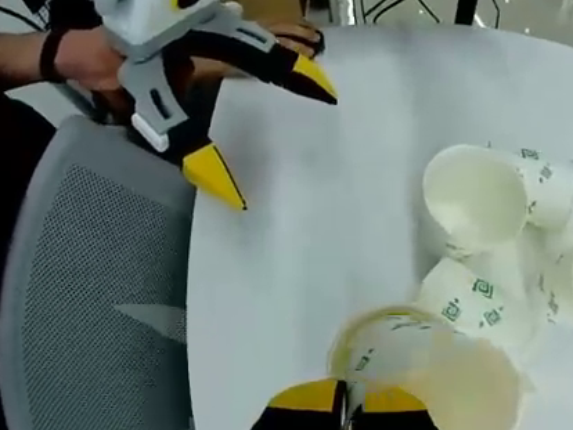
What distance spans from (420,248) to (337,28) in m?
0.356

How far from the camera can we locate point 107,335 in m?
0.224

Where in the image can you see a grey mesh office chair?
(80,299)

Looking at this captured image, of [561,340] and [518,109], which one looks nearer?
[561,340]

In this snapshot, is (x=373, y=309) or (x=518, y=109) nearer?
(x=373, y=309)

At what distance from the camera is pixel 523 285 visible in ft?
0.602

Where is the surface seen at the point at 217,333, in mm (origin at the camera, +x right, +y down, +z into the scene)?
(-67, 106, 245)

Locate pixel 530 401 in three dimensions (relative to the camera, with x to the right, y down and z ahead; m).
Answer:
(0.201, 0.163, 0.141)

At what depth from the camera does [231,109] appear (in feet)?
1.145

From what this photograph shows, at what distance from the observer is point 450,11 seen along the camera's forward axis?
4.560ft

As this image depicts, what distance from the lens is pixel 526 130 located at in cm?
23.5

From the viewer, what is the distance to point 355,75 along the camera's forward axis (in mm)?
321

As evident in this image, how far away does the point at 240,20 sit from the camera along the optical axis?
0.634ft

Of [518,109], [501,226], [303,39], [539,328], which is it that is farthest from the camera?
[303,39]

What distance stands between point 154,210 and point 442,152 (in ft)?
0.924

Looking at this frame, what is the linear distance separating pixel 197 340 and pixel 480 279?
24.7 centimetres

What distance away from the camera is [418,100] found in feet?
0.932

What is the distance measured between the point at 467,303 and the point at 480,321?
1.5 cm
